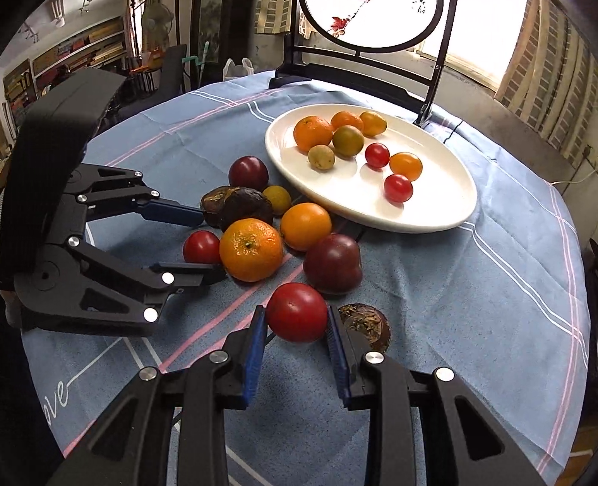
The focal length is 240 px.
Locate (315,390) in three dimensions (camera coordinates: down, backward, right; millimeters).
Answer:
(89, -124, 10)

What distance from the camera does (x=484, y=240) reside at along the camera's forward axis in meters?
0.217

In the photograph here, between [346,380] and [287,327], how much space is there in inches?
1.83

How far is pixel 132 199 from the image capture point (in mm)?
142

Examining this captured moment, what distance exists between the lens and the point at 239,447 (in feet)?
0.315

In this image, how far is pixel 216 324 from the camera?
0.146 meters

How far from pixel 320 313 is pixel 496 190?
15.31 inches

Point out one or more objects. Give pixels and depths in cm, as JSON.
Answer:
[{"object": "red tomato", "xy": [296, 317], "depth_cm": 10.8}, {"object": "blue tablecloth", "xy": [470, 318], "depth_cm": 15.7}, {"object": "wrinkled brown fruit", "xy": [367, 324], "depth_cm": 13.4}]

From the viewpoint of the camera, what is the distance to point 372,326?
133 mm

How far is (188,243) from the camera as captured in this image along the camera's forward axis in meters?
0.159

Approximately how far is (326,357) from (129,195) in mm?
176

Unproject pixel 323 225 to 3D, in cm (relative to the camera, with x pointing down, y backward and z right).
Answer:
(-1.2, -17.2, 1.8)

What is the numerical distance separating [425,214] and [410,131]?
17.3cm

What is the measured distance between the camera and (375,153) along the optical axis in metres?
0.248

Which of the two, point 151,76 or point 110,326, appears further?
point 151,76

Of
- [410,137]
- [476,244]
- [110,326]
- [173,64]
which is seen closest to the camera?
[110,326]

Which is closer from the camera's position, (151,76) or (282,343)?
(282,343)

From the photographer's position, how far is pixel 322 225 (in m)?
0.172
